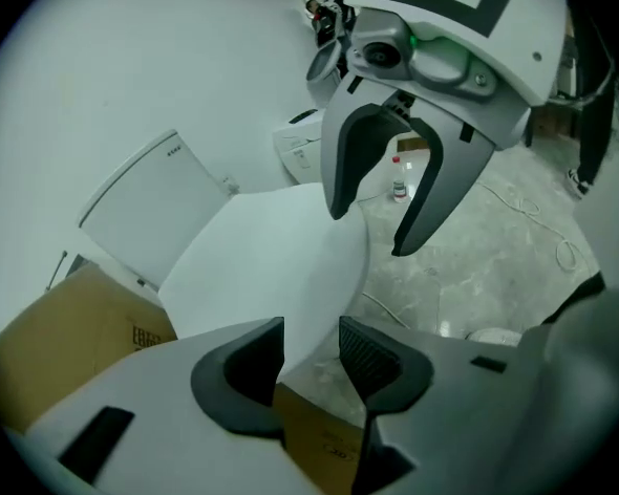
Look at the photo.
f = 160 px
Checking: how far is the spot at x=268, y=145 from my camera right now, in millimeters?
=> roughly 765mm
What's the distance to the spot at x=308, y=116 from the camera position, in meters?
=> roughly 0.662m
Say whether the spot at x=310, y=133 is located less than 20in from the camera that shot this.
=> nope
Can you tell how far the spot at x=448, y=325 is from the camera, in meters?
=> roughly 0.324m
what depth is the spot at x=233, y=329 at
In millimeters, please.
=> roughly 69mm
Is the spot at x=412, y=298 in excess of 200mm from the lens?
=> yep
